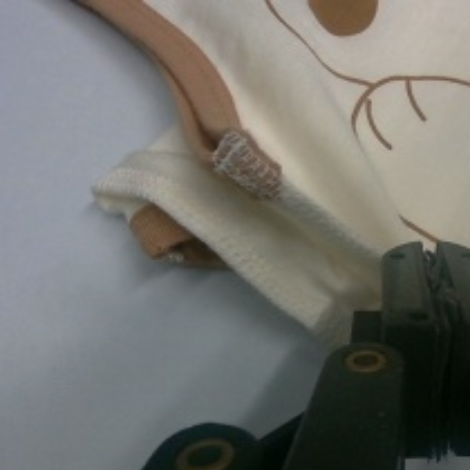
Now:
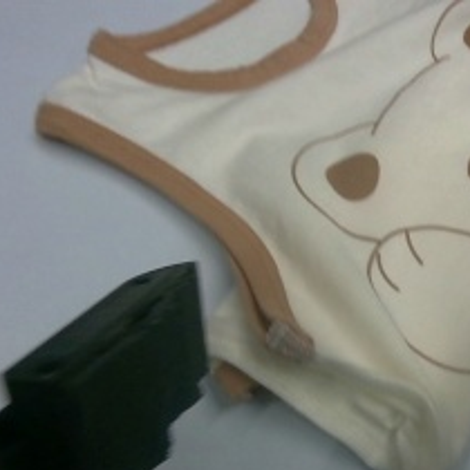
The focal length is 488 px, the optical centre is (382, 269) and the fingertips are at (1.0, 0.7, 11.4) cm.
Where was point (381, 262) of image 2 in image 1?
[371, 112]
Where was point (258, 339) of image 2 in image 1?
[200, 166]
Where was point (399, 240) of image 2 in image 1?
[397, 88]
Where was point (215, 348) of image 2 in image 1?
[139, 186]
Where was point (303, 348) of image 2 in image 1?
[265, 173]
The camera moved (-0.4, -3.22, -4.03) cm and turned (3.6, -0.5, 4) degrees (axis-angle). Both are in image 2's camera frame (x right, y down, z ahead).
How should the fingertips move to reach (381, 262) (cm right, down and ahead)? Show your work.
Match in image 1: (371, 112)
Lens distortion: small
Without the rotation = (371, 112) rotated by (-3.6, 0.5, -4) degrees = (366, 146)
Disparity in y = 146 − 262 = -116 px
Pixels from centre = 146 − 269 = -123 px
Depth = (focal length × move down − pixels from centre × move ahead) / disparity = (488 × (-3.22) − (-123) × (-4.03)) / (-116) = (-1571.36 − 495.69) / (-116) = -2067.05 / (-116) = 17.8 cm
Right of the camera = (x − centre x) × depth / focal length = (381 − 382) × 17.8 / 488 = 0.0 cm
Down from the camera = (y − centre y) × depth / focal length = (262 − 269) × 17.8 / 488 = -0.3 cm
Offset = (right, down, depth) − fingertips = (0.0, -0.3, 17.8) − (1.0, 0.7, 11.4) = (-1.0, -1.0, 6.4) cm
Is that point where the fingertips would close? no
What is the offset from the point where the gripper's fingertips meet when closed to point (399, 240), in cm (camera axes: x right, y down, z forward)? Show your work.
Match in image 1: (397, 88)
Lens distortion: small
Without the rotation = (397, 88) rotated by (-3.6, 0.5, -4) degrees = (390, 121)
Disparity in y = 121 − 240 = -119 px
Pixels from centre = 121 − 269 = -148 px
Depth = (focal length × move down − pixels from centre × move ahead) / disparity = (488 × (-3.22) − (-148) × (-4.03)) / (-119) = (-1571.36 − 596.44) / (-119) = -2167.8 / (-119) = 18.2 cm
Right of the camera = (x − centre x) × depth / focal length = (399 − 382) × 18.2 / 488 = 0.6 cm
Down from the camera = (y − centre y) × depth / focal length = (240 − 269) × 18.2 / 488 = -1.1 cm
Offset = (right, down, depth) − fingertips = (0.6, -1.1, 18.2) − (1.0, 0.7, 11.4) = (-0.4, -1.8, 6.8) cm
Is that point where the fingertips would close? no
